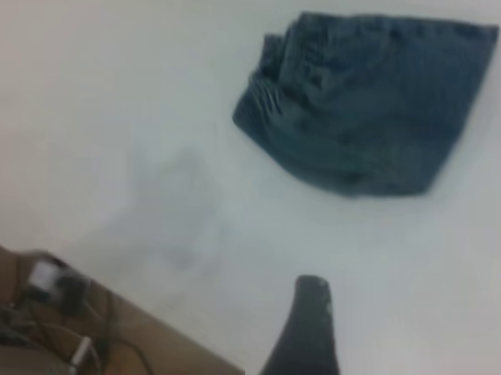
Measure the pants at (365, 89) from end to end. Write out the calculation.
Physical size: about 26.0 cm
Endpoints: (263, 47), (462, 129)
Size in the image = sqrt((462 - 263)^2 + (129 - 47)^2) = 215 px
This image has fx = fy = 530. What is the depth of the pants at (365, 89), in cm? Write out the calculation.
Distance = focal length * physical size / size in the image = 530 * 26.0 / 215 = 64.1 cm
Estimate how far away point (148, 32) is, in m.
0.787
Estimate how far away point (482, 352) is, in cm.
50.8
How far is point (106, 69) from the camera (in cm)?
78.2
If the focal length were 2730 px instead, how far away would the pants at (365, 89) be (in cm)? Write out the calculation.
Distance = focal length * physical size / size in the image = 2730 * 26.0 / 215 = 330.1 cm
